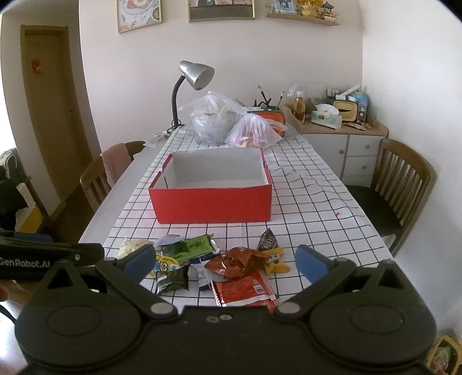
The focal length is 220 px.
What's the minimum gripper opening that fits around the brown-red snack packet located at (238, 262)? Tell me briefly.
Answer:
Maybe 5.2 cm.
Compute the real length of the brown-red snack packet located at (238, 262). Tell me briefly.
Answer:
Estimated 8.8 cm.
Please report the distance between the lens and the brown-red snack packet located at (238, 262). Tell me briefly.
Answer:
Estimated at 34.2 cm.
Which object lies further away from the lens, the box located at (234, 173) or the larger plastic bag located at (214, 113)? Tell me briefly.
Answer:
The larger plastic bag is the more distant one.
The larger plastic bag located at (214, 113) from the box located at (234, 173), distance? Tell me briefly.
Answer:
~37.9 cm
